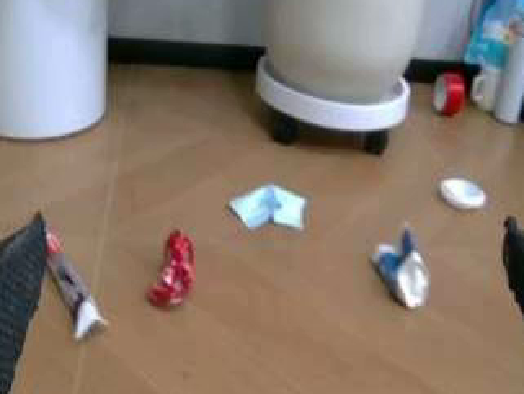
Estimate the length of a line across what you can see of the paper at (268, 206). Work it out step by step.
True size ≈ 15.3 cm
Opposite edges: (229, 205), (304, 208)
Size in pixels = √((304 - 229)² + (208 - 205)²) = 75 px
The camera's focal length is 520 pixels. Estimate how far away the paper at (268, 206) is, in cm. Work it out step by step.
Distance from the camera = focal length · true size / size in pixels = 520 · 15.3 / 75 = 106.1 cm
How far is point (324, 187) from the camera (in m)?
1.173
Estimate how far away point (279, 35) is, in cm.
126.5
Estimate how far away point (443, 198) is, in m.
1.174
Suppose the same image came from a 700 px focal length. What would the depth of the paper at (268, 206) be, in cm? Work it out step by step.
Distance from the camera = focal length · true size / size in pixels = 700 · 15.3 / 75 = 142.8 cm
